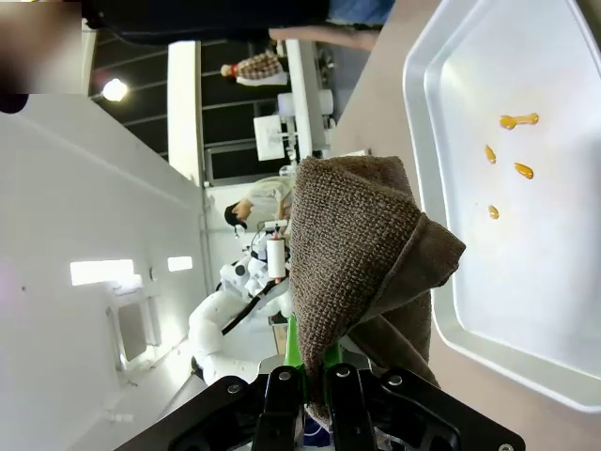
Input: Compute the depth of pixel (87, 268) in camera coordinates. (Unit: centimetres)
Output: 230 centimetres
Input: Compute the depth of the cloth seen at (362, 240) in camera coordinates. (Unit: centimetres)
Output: 11 centimetres
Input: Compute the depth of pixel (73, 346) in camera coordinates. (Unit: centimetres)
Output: 191 centimetres
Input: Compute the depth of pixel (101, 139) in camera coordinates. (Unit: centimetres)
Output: 272 centimetres
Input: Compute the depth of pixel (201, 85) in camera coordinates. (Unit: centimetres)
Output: 598 centimetres
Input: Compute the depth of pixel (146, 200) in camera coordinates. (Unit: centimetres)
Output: 366 centimetres
